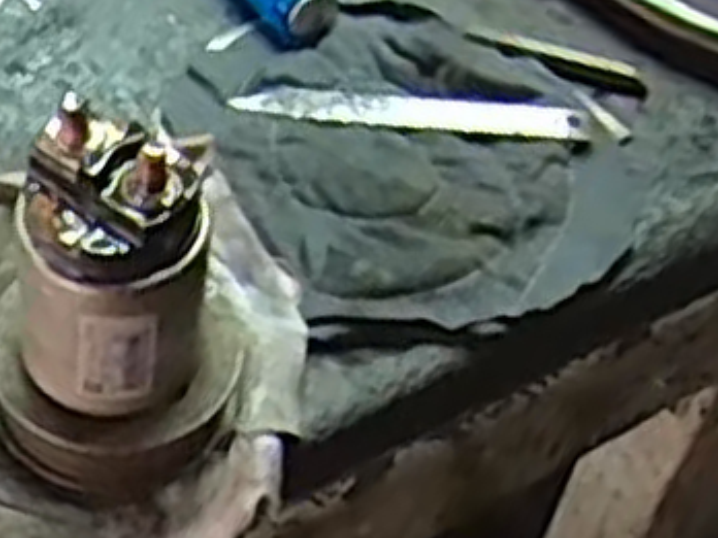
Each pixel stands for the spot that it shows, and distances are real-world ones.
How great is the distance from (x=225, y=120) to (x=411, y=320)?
10.8cm

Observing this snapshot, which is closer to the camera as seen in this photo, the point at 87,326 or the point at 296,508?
the point at 87,326

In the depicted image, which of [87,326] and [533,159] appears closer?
[87,326]

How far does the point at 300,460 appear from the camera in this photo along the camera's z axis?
1.423 feet

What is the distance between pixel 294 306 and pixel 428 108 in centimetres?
10.0

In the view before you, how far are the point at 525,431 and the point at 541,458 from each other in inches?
1.19

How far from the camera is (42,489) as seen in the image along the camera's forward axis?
0.403m

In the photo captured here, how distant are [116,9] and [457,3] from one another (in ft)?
0.421

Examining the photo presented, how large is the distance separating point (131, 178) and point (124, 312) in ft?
0.120

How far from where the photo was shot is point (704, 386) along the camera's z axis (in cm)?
57.3

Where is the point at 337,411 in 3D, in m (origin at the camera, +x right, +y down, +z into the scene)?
(-0.007, 0.043, 0.440)

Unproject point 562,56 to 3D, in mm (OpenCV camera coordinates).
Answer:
(74, -78, 541)

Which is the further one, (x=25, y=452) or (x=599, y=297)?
(x=599, y=297)

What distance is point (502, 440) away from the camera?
19.58 inches

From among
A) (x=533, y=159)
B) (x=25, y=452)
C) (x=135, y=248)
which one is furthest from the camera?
(x=533, y=159)

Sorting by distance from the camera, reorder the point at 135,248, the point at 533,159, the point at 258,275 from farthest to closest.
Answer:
the point at 533,159 → the point at 258,275 → the point at 135,248

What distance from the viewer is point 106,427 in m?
0.397

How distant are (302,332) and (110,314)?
9.6 cm

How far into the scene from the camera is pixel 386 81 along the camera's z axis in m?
0.522

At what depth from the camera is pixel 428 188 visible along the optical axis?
491 millimetres

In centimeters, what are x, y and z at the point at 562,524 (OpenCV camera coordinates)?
(9.9, 12.5, 72.6)

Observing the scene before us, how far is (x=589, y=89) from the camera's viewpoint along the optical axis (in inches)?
20.90

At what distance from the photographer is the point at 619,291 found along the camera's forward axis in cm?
49.4
